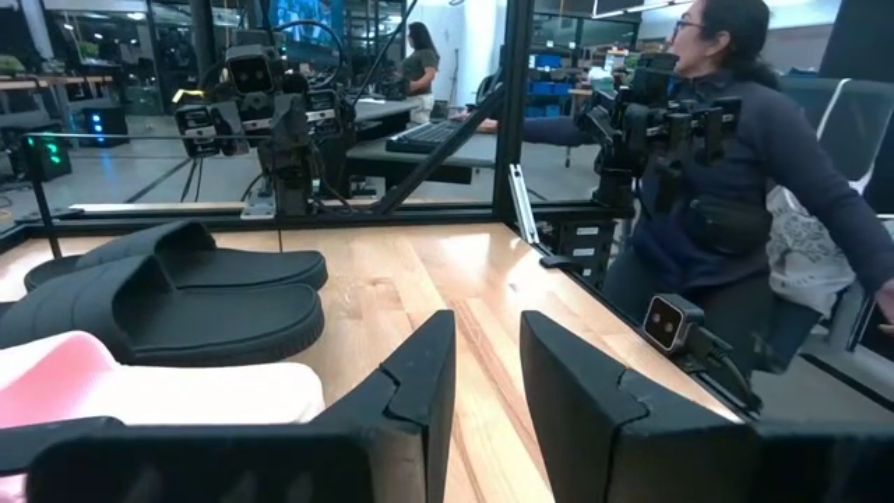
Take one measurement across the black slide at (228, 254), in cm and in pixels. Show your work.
Physical span ≈ 22.0 cm
Opposite edges: (67, 255), (321, 254)
Apparent span = √((321 − 67)² + (255 − 254)²) = 254 px
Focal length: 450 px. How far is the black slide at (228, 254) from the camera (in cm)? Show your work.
Depth = focal length × physical span ÷ apparent span = 450 × 22.0 ÷ 254 = 39.0 cm
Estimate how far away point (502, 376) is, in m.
0.39
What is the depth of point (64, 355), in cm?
24.0
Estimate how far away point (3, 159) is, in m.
3.95
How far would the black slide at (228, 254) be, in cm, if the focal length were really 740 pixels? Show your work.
Depth = focal length × physical span ÷ apparent span = 740 × 22.0 ÷ 254 = 64.1 cm
